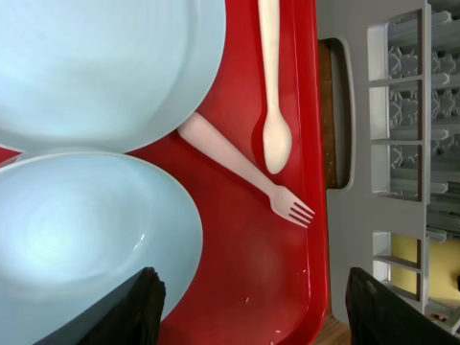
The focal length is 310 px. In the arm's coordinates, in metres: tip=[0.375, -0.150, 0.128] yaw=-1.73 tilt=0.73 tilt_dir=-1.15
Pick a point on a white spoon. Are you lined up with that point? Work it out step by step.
White spoon: at (271, 105)
Where the gripper would land if lowered straight down: (129, 211)
Error right in the picture ≈ 0.118 m
Error up in the picture ≈ 0.078 m
Picture right, in the arm's axes = (cos(yaw), sin(yaw)) = (cos(-1.73), sin(-1.73)) = (-0.159, -0.987)
Picture up, in the arm's axes = (-sin(yaw), cos(yaw)) = (0.987, -0.159)
Move = error right * picture right + error up * picture up = 0.118 * (-0.159, -0.987) + 0.078 * (0.987, -0.159) = (0.058, -0.129) m
Goal = tip + move = (0.375, -0.150) + (0.058, -0.129) = (0.433, -0.279) m
Distance to move = sqrt(0.058^2 + (-0.129)^2) = 0.141 m
Lined up (within 0.02 m)? 0.141 >= 0.02, so no
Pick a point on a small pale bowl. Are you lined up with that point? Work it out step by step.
Small pale bowl: at (54, 240)
Where the gripper would land if lowered straight down: (129, 211)
Error right in the picture ≈ -0.043 m
Error up in the picture ≈ -0.012 m
Picture right, in the arm's axes = (cos(yaw), sin(yaw)) = (cos(-1.73), sin(-1.73)) = (-0.159, -0.987)
Picture up, in the arm's axes = (-sin(yaw), cos(yaw)) = (0.987, -0.159)
Move = error right * picture right + error up * picture up = -0.043 * (-0.159, -0.987) + (-0.012) * (0.987, -0.159) = (-0.005, 0.044) m
Goal = tip + move = (0.375, -0.150) + (-0.005, 0.044) = (0.370, -0.106) m
Distance to move = sqrt((-0.005)^2 + 0.044^2) = 0.044 m
Lined up (within 0.02 m)? 0.044 >= 0.02, so no
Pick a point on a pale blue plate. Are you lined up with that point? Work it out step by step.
Pale blue plate: at (73, 67)
Where the gripper would land if lowered straight down: (129, 211)
Error right in the picture ≈ -0.030 m
Error up in the picture ≈ 0.087 m
Picture right, in the arm's axes = (cos(yaw), sin(yaw)) = (cos(-1.73), sin(-1.73)) = (-0.159, -0.987)
Picture up, in the arm's axes = (-sin(yaw), cos(yaw)) = (0.987, -0.159)
Move = error right * picture right + error up * picture up = -0.030 * (-0.159, -0.987) + 0.087 * (0.987, -0.159) = (0.091, 0.016) m
Goal = tip + move = (0.375, -0.150) + (0.091, 0.016) = (0.466, -0.134) m
Distance to move = sqrt(0.091^2 + 0.016^2) = 0.092 m
Lined up (within 0.02 m)? 0.092 >= 0.02, so no
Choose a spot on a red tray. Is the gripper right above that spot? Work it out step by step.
Red tray: at (264, 259)
Where the gripper would land if lowered straight down: (129, 211)
Error right in the picture ≈ 0.120 m
Error up in the picture ≈ -0.059 m
Picture right, in the arm's axes = (cos(yaw), sin(yaw)) = (cos(-1.73), sin(-1.73)) = (-0.159, -0.987)
Picture up, in the arm's axes = (-sin(yaw), cos(yaw)) = (0.987, -0.159)
Move = error right * picture right + error up * picture up = 0.120 * (-0.159, -0.987) + (-0.059) * (0.987, -0.159) = (-0.077, -0.109) m
Goal = tip + move = (0.375, -0.150) + (-0.077, -0.109) = (0.298, -0.259) m
Distance to move = sqrt((-0.077)^2 + (-0.109)^2) = 0.133 m
Lined up (within 0.02 m)? 0.133 >= 0.02, so no
